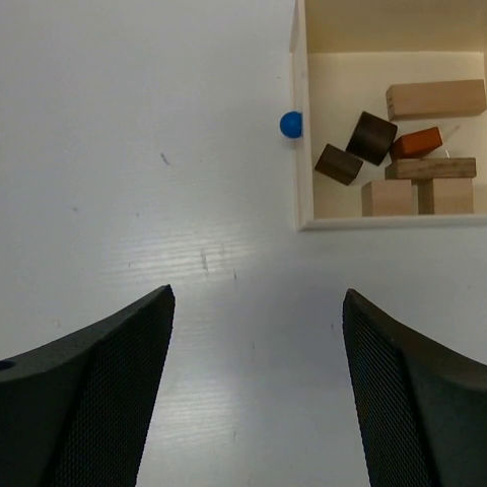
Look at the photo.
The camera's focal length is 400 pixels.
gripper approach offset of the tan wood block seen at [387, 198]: 5.2 inches
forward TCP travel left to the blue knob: 6.4 inches
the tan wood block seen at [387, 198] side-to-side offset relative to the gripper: right by 3.5 inches
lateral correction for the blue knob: right
